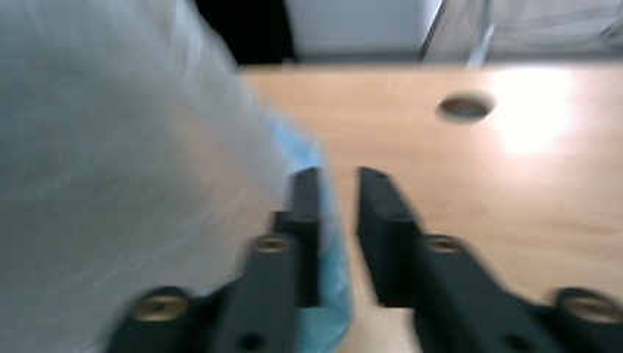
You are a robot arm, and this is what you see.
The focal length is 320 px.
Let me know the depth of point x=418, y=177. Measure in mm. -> 265
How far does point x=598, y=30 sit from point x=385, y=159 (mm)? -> 1847
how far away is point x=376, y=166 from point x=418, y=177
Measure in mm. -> 37
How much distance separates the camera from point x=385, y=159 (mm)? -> 289
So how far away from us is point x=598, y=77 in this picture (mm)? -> 306
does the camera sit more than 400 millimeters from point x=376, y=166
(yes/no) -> No
